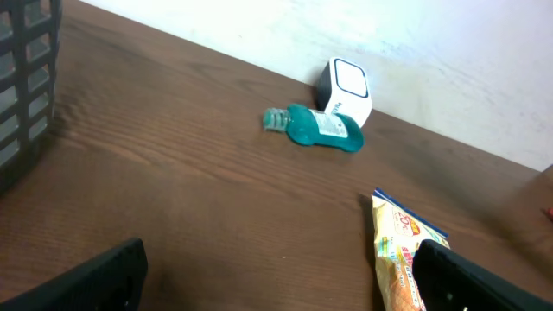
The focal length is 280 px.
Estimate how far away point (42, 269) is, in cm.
19.3
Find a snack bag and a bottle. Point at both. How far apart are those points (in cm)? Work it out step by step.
Snack bag: pixel (402, 229), depth ≈ 32.1 cm
Bottle: pixel (314, 128), depth ≈ 42.2 cm
Difference across the image ≈ 15.4 cm
Depth difference = 42.2 − 32.1 = 10.1 cm
Total distance = √(difference across the image² + depth difference²) = √(15.4² + 10.1²) = 18.4 cm
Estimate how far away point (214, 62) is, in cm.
52.6
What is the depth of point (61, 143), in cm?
27.0
